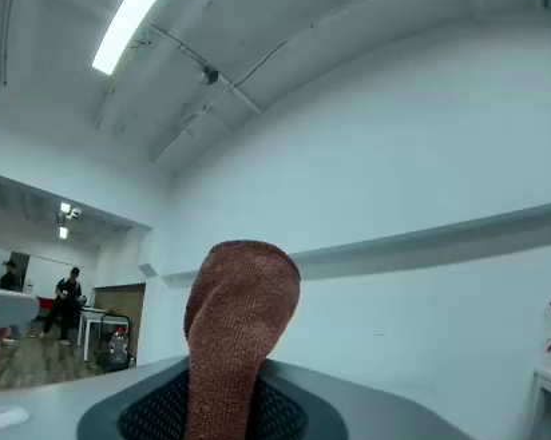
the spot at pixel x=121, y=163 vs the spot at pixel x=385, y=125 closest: the spot at pixel x=385, y=125
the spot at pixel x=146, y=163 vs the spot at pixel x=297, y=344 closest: the spot at pixel x=297, y=344
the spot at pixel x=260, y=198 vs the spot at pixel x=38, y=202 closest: the spot at pixel x=260, y=198
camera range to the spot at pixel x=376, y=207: 107 cm
